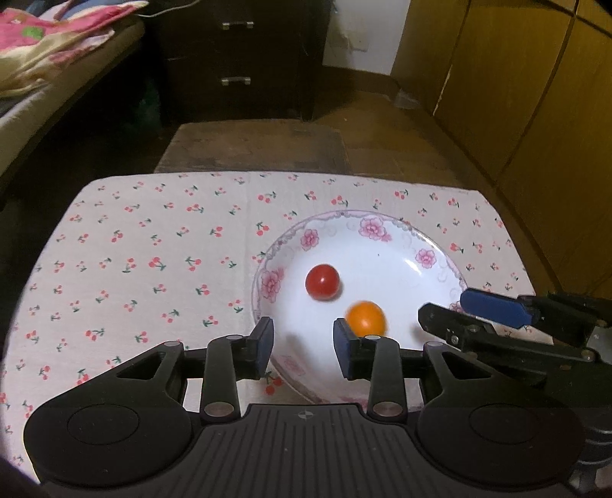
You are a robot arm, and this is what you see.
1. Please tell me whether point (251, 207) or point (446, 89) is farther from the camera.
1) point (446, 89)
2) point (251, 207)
1
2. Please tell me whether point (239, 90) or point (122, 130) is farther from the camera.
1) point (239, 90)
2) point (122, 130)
1
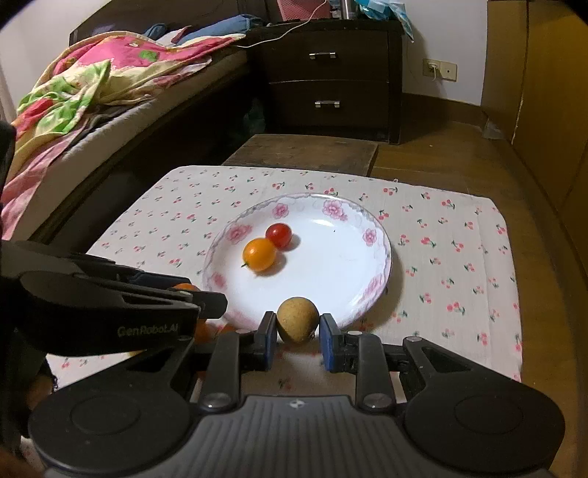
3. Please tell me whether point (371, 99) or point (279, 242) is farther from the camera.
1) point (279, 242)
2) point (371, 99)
2
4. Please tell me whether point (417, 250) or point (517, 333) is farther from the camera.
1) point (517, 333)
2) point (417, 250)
2
